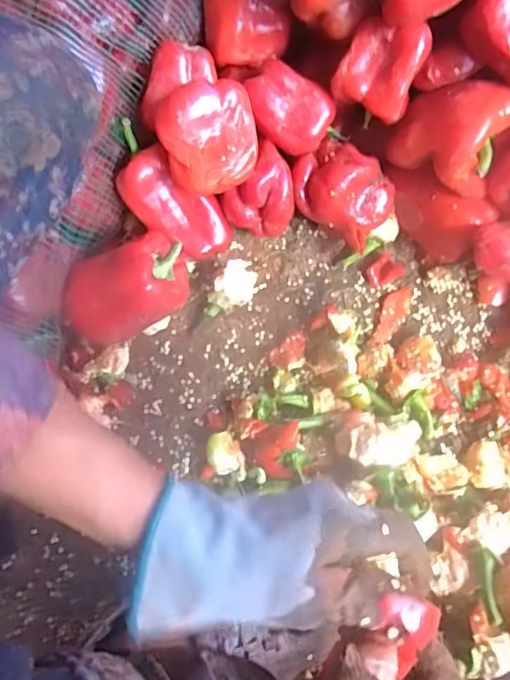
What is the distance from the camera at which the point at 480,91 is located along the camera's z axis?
0.394m

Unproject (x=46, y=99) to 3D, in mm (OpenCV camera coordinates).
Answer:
(-118, -136, 310)

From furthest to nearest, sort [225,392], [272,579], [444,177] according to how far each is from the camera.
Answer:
[225,392]
[444,177]
[272,579]

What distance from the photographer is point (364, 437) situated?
0.451m

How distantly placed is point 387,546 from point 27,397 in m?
0.186

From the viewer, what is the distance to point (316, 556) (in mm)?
258

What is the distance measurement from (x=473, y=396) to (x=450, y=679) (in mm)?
258

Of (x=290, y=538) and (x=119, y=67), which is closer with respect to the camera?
(x=290, y=538)

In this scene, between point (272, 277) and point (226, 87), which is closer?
point (226, 87)

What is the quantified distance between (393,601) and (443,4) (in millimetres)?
372

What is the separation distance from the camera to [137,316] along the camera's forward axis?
1.510 ft

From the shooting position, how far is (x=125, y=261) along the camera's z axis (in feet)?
1.457

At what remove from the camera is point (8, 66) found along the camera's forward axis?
295 mm

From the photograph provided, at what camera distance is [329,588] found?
0.851 feet

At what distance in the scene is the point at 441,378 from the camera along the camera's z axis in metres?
0.489

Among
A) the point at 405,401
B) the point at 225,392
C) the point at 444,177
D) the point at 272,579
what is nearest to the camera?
the point at 272,579

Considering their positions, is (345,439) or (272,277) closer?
(345,439)

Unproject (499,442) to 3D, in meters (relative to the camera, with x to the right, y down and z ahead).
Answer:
(0.213, 0.089, 0.468)

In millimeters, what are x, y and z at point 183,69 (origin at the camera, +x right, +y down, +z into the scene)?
(-62, -236, 467)

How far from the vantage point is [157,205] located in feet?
1.609

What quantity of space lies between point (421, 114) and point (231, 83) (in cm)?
15.7

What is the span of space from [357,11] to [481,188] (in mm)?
171

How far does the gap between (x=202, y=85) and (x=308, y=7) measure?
0.328 feet
